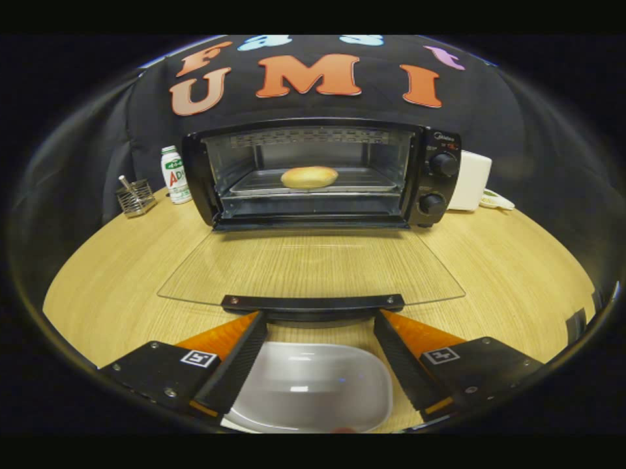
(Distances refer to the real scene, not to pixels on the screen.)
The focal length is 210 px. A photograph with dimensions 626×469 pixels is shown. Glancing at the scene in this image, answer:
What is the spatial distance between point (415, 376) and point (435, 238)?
0.300 m

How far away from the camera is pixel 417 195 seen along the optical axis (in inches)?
10.30

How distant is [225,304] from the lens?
0.531ft

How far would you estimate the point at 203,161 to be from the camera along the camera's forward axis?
0.798 feet

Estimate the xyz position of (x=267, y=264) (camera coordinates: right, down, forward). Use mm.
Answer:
(-60, 44, 270)

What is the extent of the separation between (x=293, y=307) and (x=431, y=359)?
0.378ft

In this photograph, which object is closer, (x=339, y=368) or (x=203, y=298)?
(x=339, y=368)

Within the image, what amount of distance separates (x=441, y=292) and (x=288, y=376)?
0.197m

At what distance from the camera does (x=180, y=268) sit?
261mm

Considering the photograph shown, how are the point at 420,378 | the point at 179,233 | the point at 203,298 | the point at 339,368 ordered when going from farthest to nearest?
the point at 179,233 → the point at 203,298 → the point at 339,368 → the point at 420,378

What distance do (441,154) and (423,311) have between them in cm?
22.0

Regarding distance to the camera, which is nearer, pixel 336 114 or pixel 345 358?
pixel 345 358

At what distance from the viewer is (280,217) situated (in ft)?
1.012

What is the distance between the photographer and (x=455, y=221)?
368 mm

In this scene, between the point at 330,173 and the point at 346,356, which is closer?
the point at 346,356

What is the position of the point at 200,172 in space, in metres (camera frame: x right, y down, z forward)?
(-0.153, -0.098, 0.251)

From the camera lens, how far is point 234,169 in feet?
1.089

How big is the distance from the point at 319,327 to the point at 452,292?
0.543ft

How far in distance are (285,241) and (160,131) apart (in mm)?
896

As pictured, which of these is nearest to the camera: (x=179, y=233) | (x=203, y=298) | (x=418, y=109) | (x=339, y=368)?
(x=339, y=368)

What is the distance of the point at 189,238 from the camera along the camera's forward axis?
335 mm

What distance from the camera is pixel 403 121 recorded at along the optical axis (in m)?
0.589

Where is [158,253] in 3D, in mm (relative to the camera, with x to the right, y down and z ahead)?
(-265, 34, 294)
